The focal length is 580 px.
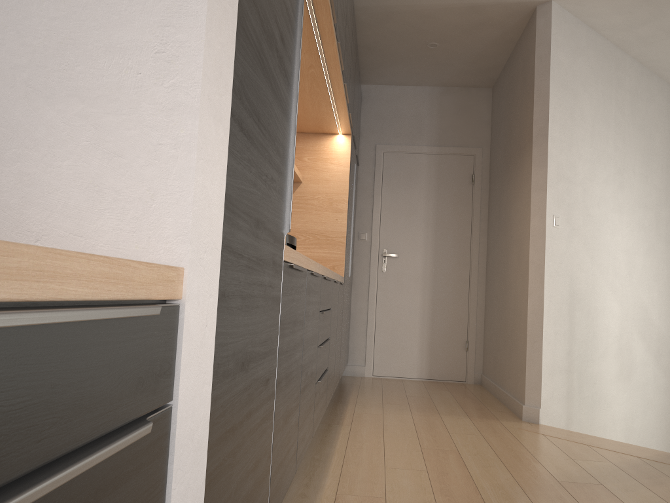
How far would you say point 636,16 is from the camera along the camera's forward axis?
12.8 feet

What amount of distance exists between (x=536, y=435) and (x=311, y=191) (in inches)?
84.7

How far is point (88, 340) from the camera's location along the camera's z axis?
0.51 metres

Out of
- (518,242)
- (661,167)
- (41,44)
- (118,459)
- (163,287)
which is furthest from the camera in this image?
(661,167)

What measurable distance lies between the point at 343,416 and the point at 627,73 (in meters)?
3.38

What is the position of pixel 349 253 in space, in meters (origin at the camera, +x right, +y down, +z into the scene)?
(0.12, 0.02, 4.64)

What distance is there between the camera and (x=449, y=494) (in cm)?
218

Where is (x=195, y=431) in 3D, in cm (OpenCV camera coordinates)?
(-20, 25, 82)

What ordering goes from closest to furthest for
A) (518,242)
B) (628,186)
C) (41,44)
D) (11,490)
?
(11,490) < (41,44) < (518,242) < (628,186)

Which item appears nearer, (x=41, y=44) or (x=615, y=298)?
(x=41, y=44)

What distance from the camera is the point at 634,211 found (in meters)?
4.51

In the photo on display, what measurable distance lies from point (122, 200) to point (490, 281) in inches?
179

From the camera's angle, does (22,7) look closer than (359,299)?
Yes

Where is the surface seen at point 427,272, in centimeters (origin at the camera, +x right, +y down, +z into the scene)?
(84, 19, 527)

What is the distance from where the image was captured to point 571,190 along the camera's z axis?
3.87 m

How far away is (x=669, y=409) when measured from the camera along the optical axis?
4881mm

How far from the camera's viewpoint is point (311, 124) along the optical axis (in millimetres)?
3981

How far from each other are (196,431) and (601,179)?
13.2ft

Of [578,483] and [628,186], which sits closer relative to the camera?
[578,483]

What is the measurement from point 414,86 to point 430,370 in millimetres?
2609

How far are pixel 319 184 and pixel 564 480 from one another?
2.49m

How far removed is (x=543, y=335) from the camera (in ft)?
11.8

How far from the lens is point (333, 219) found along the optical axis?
163 inches
